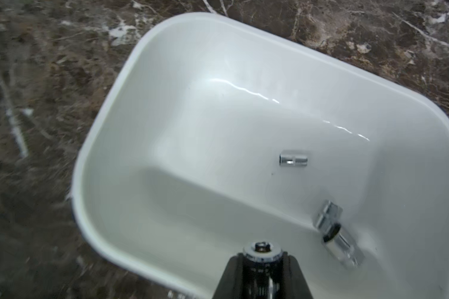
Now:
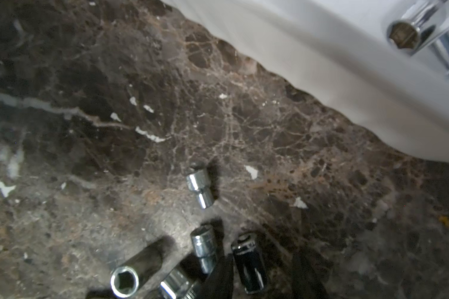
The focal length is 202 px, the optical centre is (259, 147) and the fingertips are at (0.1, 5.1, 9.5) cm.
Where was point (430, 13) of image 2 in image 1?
[323, 220]
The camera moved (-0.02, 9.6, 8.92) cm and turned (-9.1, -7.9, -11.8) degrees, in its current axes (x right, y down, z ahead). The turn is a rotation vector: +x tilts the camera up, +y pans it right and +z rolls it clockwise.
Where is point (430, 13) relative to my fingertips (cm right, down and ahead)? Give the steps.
Same point in image 1: (323, 220)
Lens distortion: small, but non-square pixels can throw off triangulation
Depth ≈ 8.3 cm
Right of the camera ≈ 7.1 cm
Down from the camera ≈ -5.2 cm
From the fingertips = (right, down, depth) - fingertips = (7.1, -5.2, 8.3) - (0.1, 5.1, 9.5) = (7.0, -10.3, -1.2) cm
Would the fingertips close on that exact spot? no
